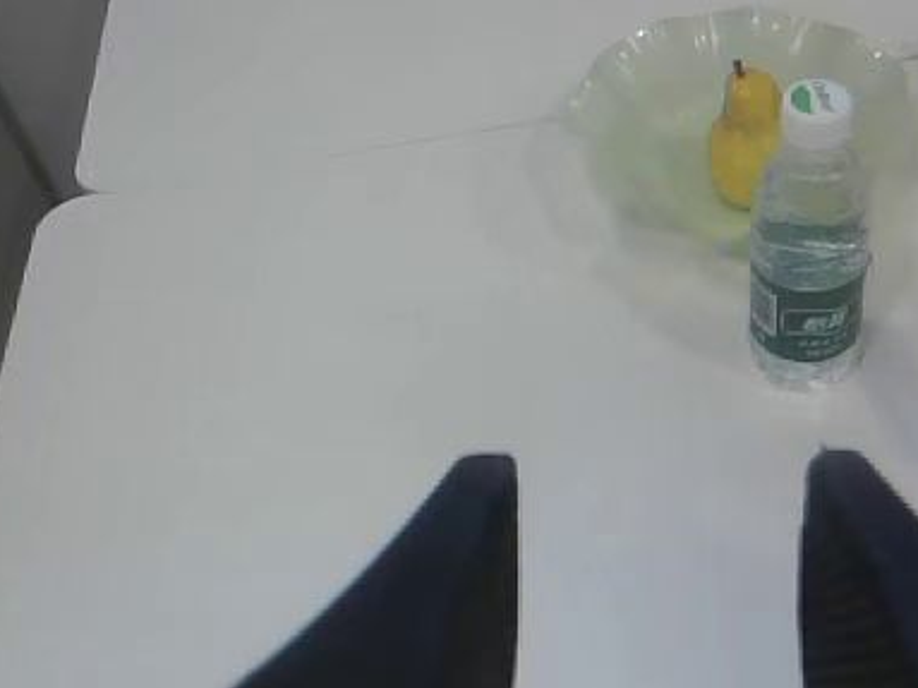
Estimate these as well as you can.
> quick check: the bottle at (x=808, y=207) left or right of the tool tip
Right.
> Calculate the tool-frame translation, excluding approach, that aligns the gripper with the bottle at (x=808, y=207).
Right 7.4 centimeters and down 11.3 centimeters.
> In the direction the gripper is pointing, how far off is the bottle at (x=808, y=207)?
Approx. 40.8 centimeters.
